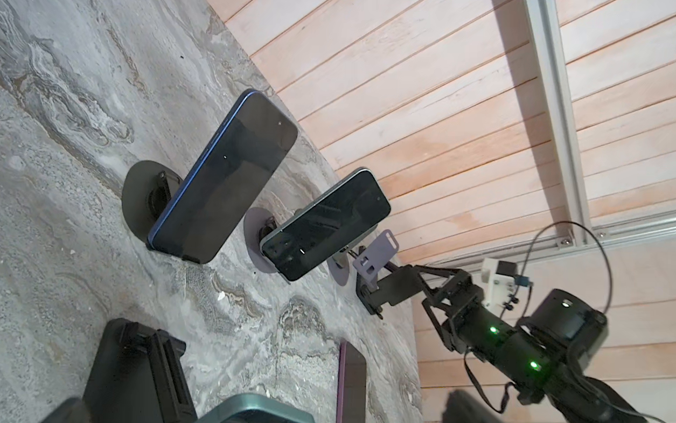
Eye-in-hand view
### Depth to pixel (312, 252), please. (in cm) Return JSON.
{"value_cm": 41.1}

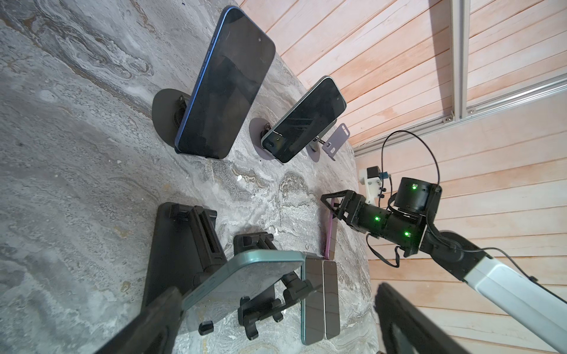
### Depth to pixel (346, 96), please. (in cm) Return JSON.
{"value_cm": 65.1}

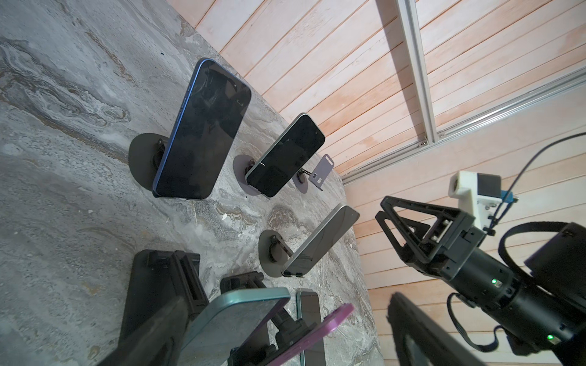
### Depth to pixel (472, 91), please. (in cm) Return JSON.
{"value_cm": 63.5}

